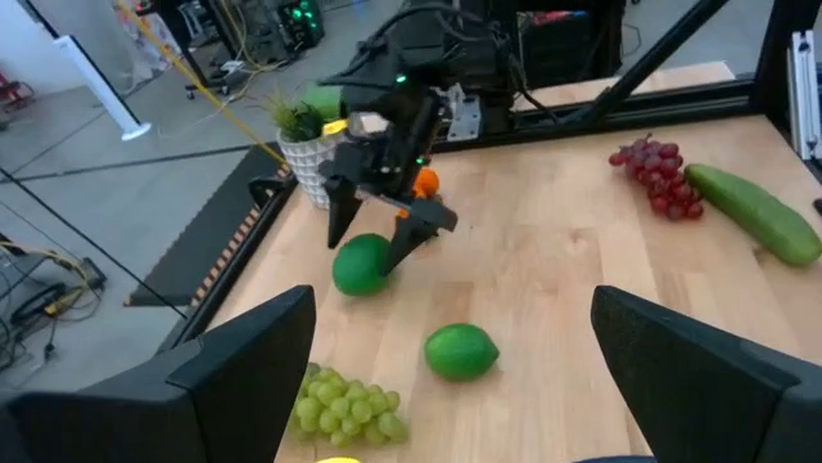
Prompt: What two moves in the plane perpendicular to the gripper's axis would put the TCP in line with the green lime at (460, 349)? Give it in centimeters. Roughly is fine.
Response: 3 centimeters to the right, 17 centimeters down

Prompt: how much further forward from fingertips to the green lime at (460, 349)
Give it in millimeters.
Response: 228 millimeters

